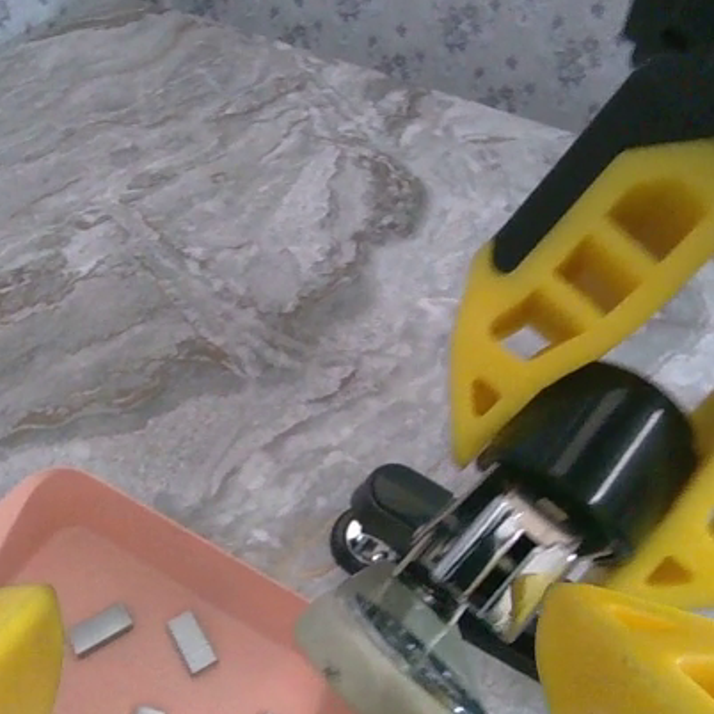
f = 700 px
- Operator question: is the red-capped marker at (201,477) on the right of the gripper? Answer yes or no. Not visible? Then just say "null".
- null
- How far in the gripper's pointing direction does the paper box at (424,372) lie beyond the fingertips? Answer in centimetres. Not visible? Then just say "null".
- null
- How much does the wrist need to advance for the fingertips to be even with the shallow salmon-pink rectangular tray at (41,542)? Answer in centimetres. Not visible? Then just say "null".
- 18.8cm
